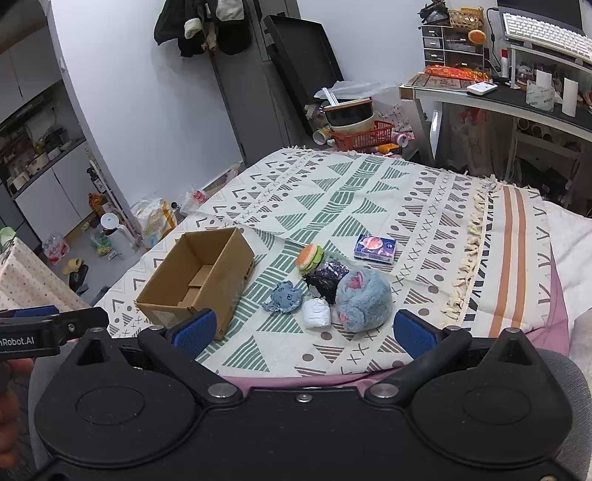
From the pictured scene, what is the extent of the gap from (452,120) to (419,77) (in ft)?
1.093

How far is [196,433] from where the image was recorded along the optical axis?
0.041 metres

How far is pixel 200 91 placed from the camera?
4.975 ft

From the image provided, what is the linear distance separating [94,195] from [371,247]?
2426mm

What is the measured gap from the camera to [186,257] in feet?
1.870

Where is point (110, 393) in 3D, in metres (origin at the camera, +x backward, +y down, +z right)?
(-0.045, 0.034, -0.045)

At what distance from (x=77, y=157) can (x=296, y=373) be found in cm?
271.4

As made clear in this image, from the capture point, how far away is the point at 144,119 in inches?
50.97

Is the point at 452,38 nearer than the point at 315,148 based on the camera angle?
Yes

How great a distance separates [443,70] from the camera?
2.220 ft

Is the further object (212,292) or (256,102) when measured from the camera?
(256,102)

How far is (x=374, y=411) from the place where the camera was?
5.0 centimetres

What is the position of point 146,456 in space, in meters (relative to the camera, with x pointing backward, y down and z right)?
(-0.032, 0.037, -0.028)

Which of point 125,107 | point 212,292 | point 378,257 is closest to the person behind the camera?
point 212,292

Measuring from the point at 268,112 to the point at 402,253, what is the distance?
1.404 m

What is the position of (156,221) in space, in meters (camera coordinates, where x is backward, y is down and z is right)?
(-1.373, -0.125, -0.816)

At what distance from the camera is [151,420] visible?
0.041 metres

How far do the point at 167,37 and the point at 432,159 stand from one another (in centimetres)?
146.5

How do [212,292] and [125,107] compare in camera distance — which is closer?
[212,292]

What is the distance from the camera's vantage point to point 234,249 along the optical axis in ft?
1.628

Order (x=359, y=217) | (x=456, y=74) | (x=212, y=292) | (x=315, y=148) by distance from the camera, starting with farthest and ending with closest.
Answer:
(x=315, y=148) > (x=456, y=74) > (x=359, y=217) > (x=212, y=292)

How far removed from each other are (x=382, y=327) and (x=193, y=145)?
167.1cm

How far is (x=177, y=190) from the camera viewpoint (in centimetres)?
162.1
